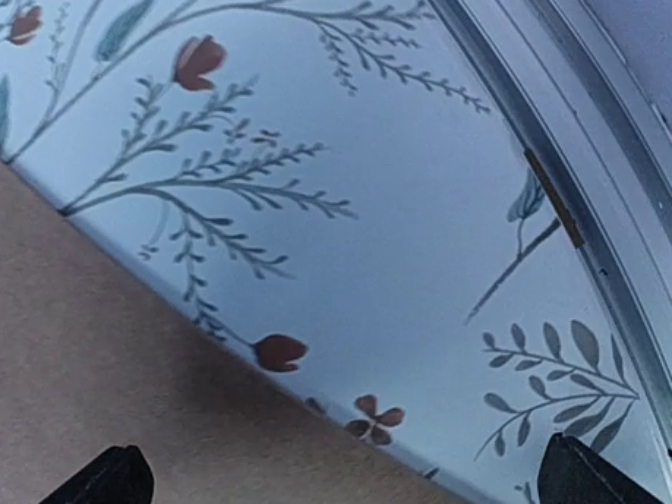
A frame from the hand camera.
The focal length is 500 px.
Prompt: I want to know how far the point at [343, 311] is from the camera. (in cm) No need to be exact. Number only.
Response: 11

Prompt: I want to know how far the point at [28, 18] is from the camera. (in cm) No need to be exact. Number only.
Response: 13

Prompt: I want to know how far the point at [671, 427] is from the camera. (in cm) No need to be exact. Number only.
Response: 9

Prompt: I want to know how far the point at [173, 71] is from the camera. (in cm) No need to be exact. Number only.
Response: 12

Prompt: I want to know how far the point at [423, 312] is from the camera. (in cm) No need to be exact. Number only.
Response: 11

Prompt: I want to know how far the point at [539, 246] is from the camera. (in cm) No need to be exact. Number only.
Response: 10

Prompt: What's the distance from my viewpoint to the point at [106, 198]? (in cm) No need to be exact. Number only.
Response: 12

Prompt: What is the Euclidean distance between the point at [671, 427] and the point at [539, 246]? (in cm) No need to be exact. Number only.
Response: 6

